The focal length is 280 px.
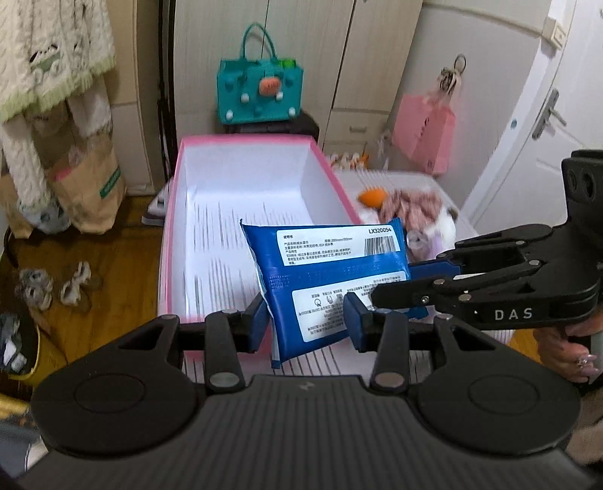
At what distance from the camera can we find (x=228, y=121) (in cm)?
91.2

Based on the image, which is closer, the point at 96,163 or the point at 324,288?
the point at 324,288

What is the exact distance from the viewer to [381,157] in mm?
1343

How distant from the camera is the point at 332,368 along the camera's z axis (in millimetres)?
291

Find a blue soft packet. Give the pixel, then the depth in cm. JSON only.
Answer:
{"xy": [331, 279], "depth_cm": 15.7}

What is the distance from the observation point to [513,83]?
2.082ft

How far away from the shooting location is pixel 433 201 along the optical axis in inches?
15.60

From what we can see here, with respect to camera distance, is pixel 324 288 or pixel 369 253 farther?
pixel 369 253

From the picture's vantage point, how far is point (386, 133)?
52.57 inches

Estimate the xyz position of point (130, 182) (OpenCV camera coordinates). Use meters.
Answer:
(-0.883, -0.255, 1.218)

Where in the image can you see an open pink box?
(180, 196)

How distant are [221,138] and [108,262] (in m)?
1.020

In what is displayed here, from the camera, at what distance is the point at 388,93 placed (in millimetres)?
1232

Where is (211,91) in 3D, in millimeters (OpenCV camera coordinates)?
(-363, -553, 963)

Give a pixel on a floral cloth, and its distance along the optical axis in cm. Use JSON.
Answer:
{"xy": [410, 204], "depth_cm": 42.3}

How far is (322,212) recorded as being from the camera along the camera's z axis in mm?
401

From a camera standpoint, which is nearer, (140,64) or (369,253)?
(369,253)

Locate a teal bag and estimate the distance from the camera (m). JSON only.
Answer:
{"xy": [259, 91], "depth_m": 0.835}

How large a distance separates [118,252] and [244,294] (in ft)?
3.489

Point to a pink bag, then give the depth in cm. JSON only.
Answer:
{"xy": [426, 135], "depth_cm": 102.2}

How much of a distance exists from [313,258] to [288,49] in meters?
1.076

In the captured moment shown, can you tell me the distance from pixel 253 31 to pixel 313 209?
841mm
